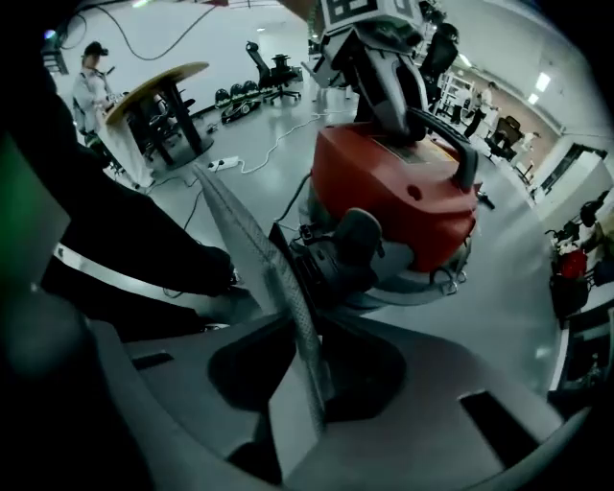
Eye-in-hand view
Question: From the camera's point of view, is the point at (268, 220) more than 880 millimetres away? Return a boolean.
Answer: False

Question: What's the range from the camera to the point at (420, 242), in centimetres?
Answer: 10.6 centimetres.

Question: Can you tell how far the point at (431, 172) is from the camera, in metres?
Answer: That's 0.105 metres.

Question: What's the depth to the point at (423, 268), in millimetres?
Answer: The depth is 132 millimetres.

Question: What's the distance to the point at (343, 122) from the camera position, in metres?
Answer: Maybe 1.201 metres.

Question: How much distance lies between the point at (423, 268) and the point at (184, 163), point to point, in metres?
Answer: Somewhere around 1.704 metres.

